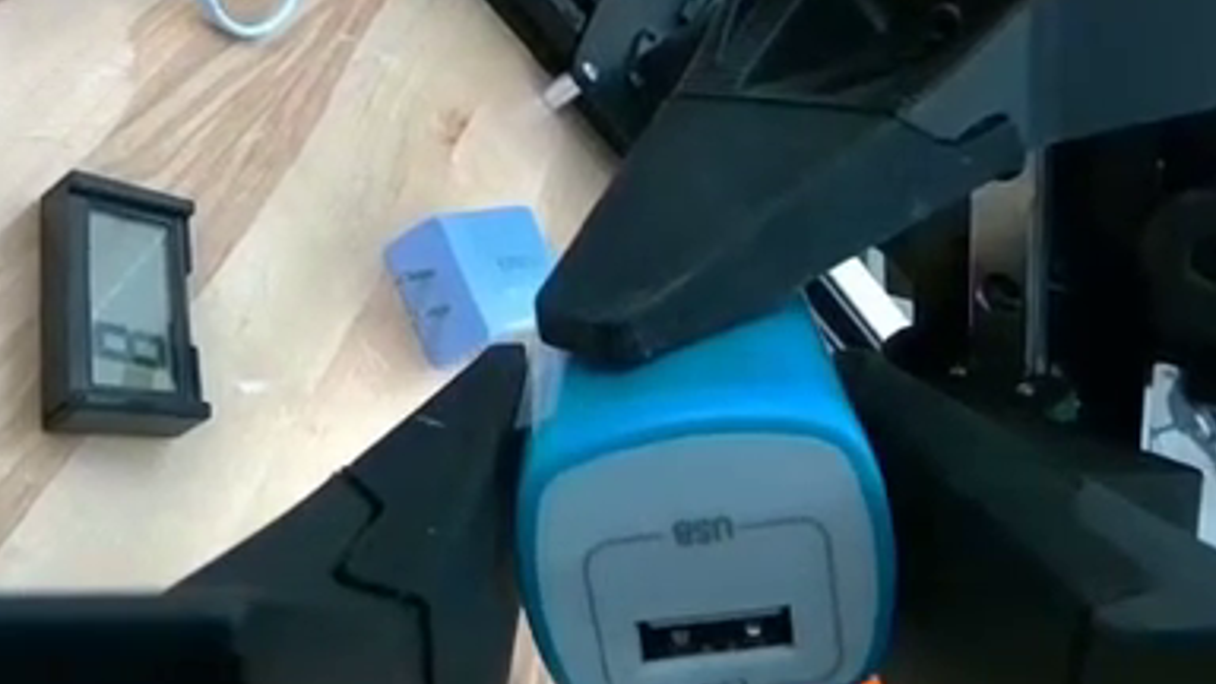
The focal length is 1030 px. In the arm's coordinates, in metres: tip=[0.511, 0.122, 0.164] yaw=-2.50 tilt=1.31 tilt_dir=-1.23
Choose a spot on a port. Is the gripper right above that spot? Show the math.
Port: at (717, 638)
Spot straight below the gripper: (683, 391)
Error right in the image ≈ -0.005 m, after correcting for the viewing angle (in raw pixels, the point is right of the landing spot)
Error up in the image ≈ -0.030 m
Image right, in the arm's axes = (cos(yaw), sin(yaw)) = (cos(-2.50), sin(-2.50)) = (-0.801, -0.598)
Image up, in the arm's axes = (-sin(yaw), cos(yaw)) = (0.598, -0.801)
Move = error right × image right + error up × image up = -0.005 × (-0.801, -0.598) + (-0.030) × (0.598, -0.801) = (-0.014, 0.027) m
New position = tip + move = (0.511, 0.122) + (-0.014, 0.027) = (0.497, 0.149) m
Distance to move = √((-0.014)² + 0.027²) = 0.030 m
Lined up (within 0.02 m)? 0.030 ≥ 0.02, so no
